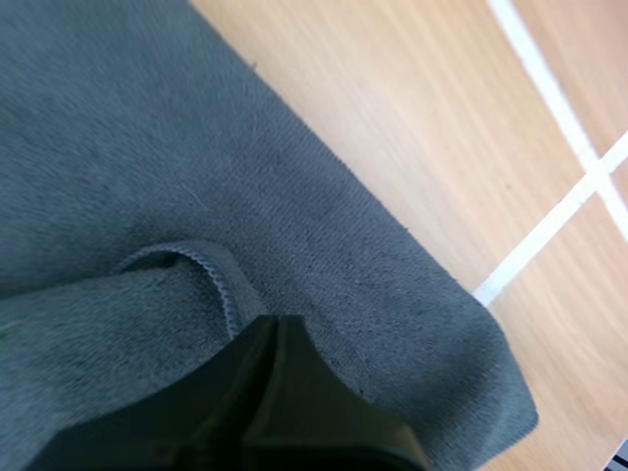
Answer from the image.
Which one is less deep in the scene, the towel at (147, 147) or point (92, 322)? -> point (92, 322)
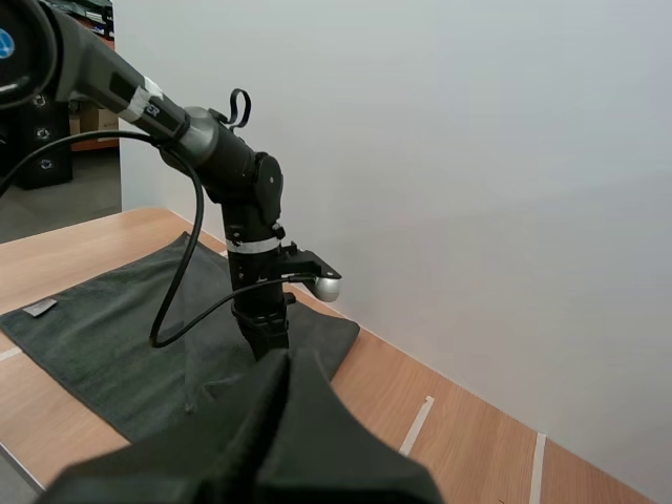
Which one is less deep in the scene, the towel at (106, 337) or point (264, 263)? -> point (264, 263)
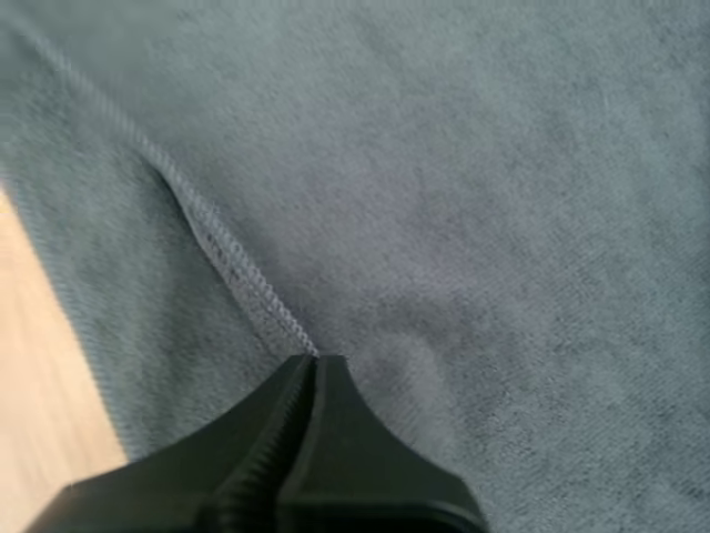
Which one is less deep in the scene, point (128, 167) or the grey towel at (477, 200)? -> point (128, 167)
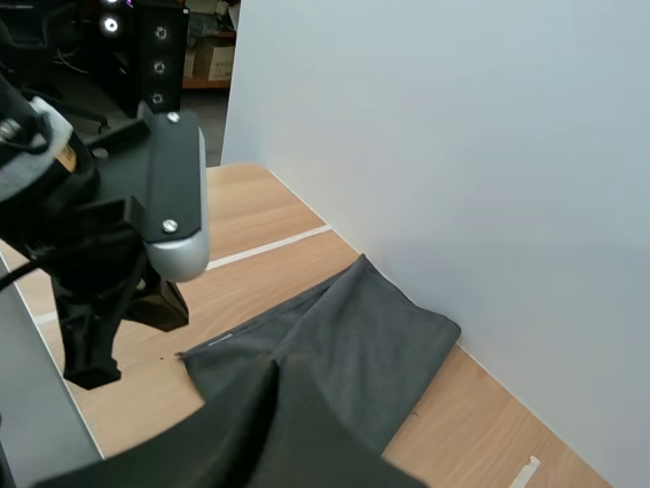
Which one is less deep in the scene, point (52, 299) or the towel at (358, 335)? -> point (52, 299)
